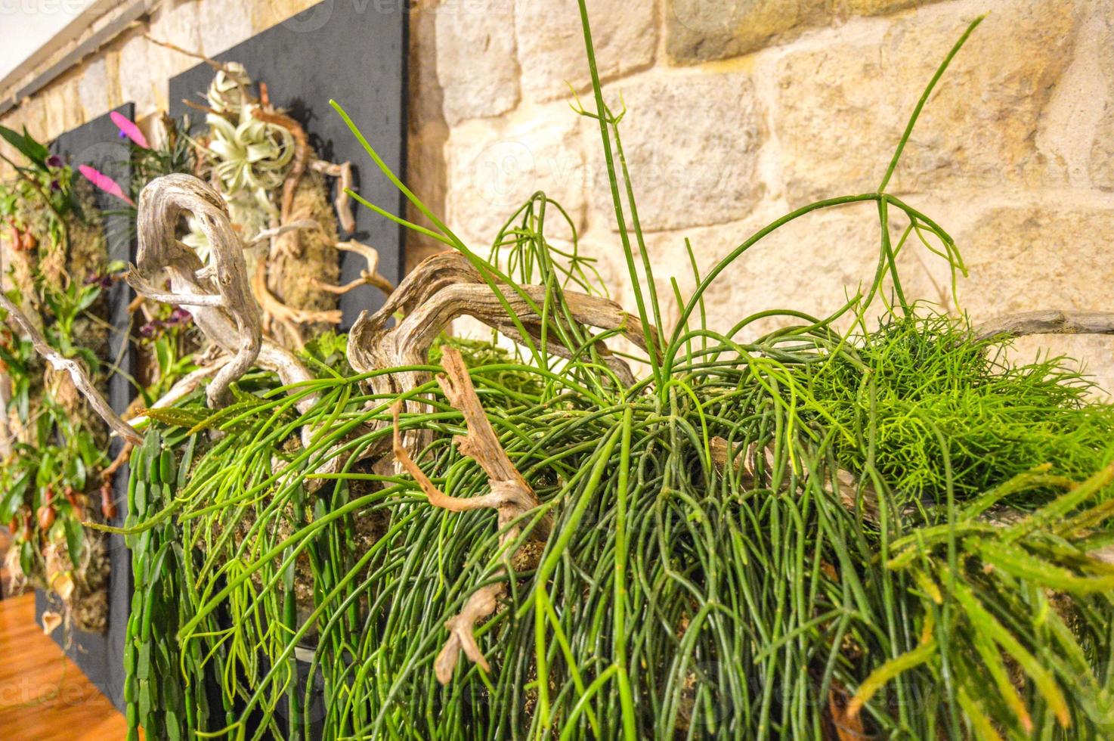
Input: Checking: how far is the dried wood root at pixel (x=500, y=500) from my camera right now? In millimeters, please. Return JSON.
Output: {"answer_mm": 672}
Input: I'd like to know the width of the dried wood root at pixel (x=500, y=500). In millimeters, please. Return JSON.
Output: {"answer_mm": 80}
